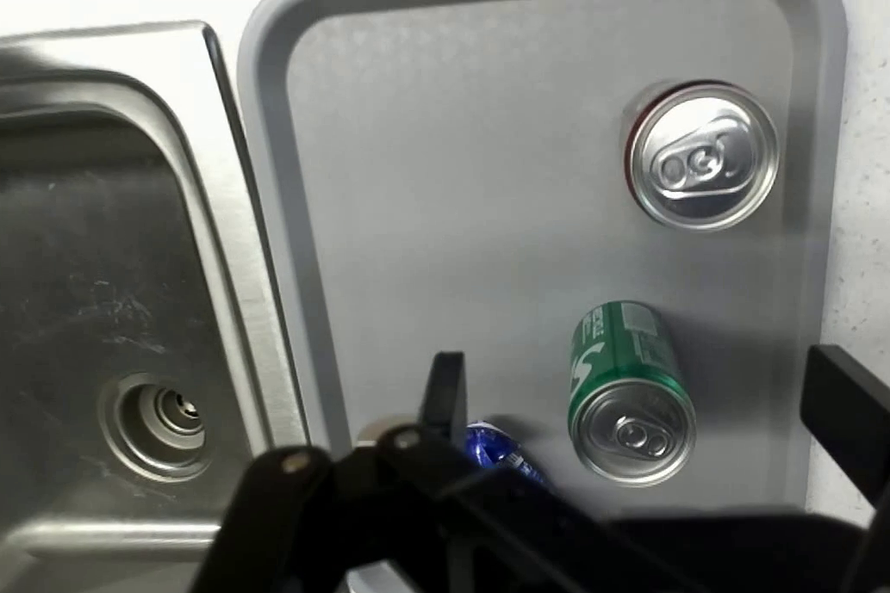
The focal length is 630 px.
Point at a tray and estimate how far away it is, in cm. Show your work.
Pixel: (459, 229)
Opposite edges: (273, 258), (826, 258)
Apparent size = 826 - 273 = 553 px
Real size: about 30.4 cm
Distance from the camera = focal length * real size / apparent size = 630 * 30.4 / 553 = 34.6 cm
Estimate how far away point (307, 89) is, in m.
0.343
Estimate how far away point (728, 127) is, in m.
0.228
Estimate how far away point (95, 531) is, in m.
0.624
